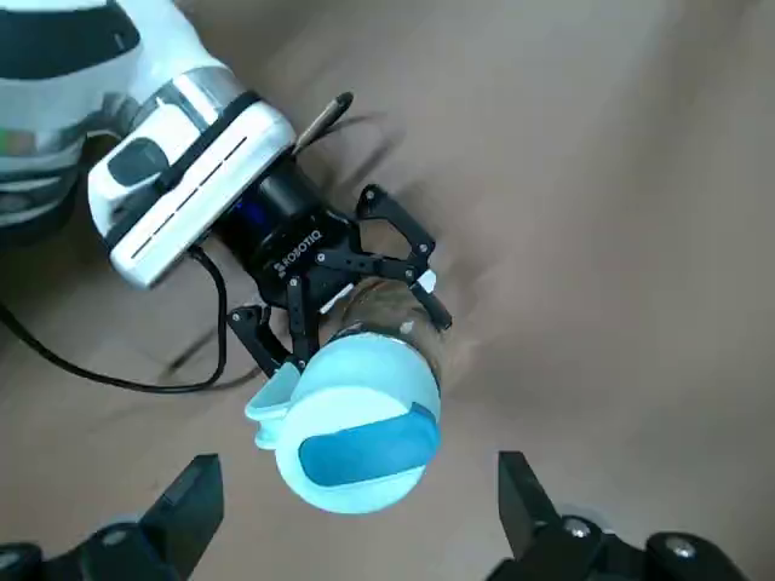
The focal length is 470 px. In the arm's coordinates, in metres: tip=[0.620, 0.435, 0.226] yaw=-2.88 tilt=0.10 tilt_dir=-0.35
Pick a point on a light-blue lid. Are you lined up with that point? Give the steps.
Light-blue lid: at (357, 424)
Going straight down, the gripper lands at: (371, 434)
Offset right in the picture ≈ -0.005 m
Offset up in the picture ≈ 0.003 m
Picture right, in the arm's axes = (cos(yaw), sin(yaw)) = (cos(-2.88), sin(-2.88)) = (-0.966, -0.259)
Picture up, in the arm's axes = (-sin(yaw), cos(yaw)) = (0.259, -0.966)
Move = offset right · picture right + offset up · picture up = -0.005 · (-0.966, -0.259) + 0.003 · (0.259, -0.966) = (0.006, -0.002) m
New position = tip + move = (0.620, 0.435) + (0.006, -0.002) = (0.626, 0.433) m
Length of the move = √(0.006² + (-0.002)²) = 0.006 m
Lined up (within 0.02 m)? 0.006 < 0.02, so yes
